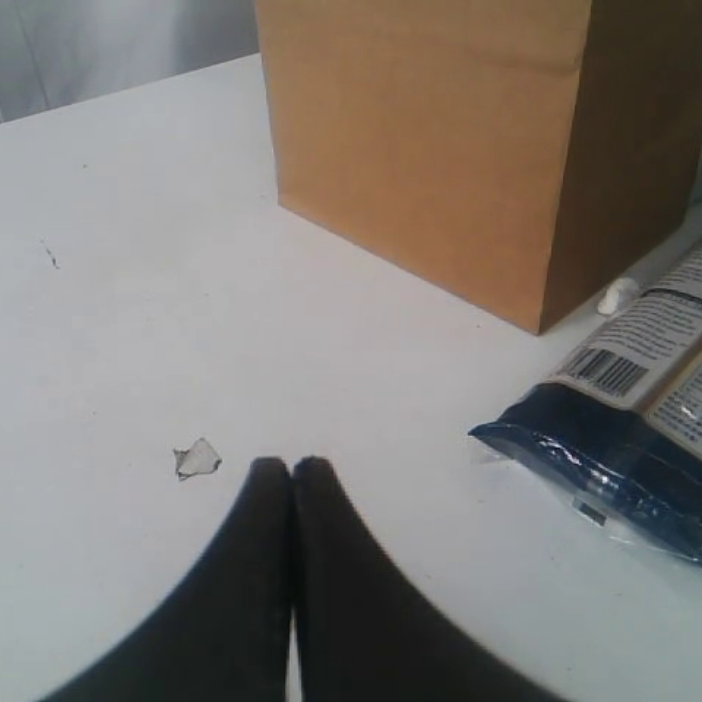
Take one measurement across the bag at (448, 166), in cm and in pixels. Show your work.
Actual size ≈ 23.6 cm
Edges: (277, 166), (695, 166)
Size in pixels = 695 - 277 = 418 px
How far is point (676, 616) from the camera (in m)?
0.243
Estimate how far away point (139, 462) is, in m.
0.324
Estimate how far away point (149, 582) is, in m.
0.275
